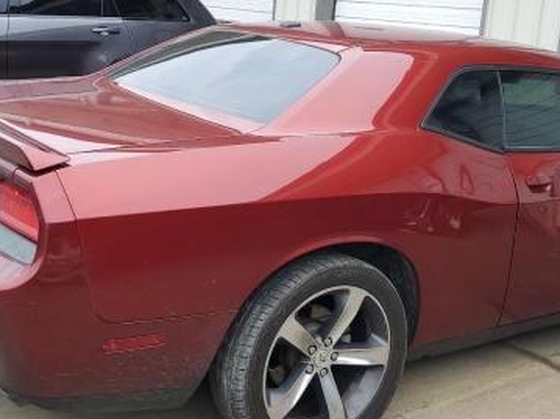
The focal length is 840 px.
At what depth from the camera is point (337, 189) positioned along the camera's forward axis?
267 centimetres

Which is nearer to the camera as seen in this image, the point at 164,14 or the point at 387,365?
the point at 387,365

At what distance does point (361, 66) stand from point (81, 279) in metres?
1.34

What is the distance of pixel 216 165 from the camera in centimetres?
250

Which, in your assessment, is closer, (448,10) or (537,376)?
(537,376)

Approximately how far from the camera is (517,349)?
151 inches

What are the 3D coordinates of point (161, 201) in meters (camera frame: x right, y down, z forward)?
(-0.33, -0.02, 2.36)

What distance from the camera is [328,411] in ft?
9.23

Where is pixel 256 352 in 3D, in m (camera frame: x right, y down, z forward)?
(-0.07, 0.44, 2.56)

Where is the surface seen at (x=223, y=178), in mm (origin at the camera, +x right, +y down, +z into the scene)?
(-164, -92, 2485)

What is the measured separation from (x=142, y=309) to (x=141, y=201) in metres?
0.30

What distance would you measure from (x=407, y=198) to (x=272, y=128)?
516 millimetres

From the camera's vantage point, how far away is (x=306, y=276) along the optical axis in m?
2.62

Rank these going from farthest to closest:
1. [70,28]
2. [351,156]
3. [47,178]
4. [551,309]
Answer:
1. [70,28]
2. [551,309]
3. [351,156]
4. [47,178]

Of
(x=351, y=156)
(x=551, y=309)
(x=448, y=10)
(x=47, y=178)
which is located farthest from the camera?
(x=448, y=10)

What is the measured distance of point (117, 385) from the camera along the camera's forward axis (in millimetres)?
2467

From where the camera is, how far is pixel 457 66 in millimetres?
3163

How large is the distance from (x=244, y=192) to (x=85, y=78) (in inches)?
62.9

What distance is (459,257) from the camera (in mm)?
3023

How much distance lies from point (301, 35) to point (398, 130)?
2.52 ft

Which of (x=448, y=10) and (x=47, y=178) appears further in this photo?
(x=448, y=10)

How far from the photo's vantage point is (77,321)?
2303mm

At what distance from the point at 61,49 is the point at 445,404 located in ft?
14.5
